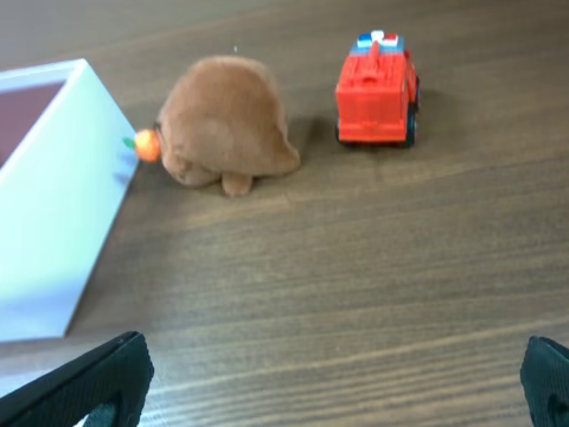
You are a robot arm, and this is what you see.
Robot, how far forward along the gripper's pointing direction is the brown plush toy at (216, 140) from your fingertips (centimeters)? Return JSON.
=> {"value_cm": 19.8}
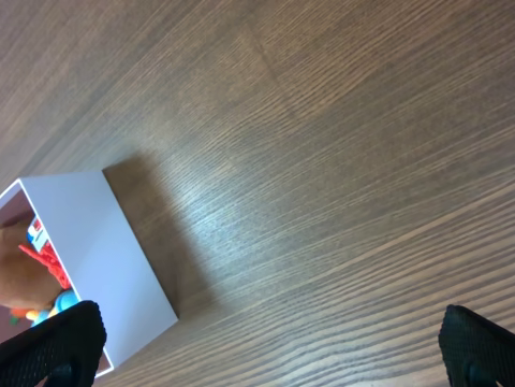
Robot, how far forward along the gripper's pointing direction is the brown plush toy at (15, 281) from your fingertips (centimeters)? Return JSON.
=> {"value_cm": 21.3}
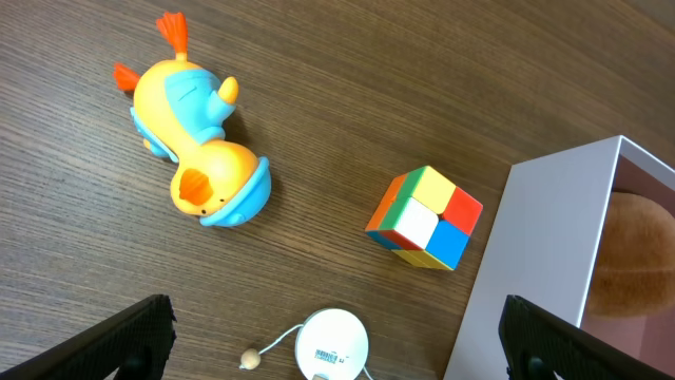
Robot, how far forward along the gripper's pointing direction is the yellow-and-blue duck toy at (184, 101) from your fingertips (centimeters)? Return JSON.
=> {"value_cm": 11.6}
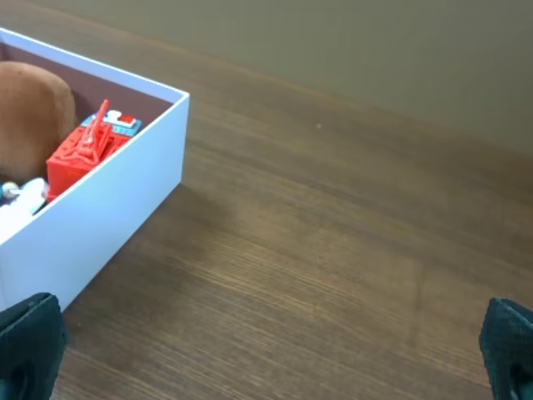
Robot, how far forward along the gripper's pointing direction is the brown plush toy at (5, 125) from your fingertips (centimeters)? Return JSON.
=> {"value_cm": 21.4}
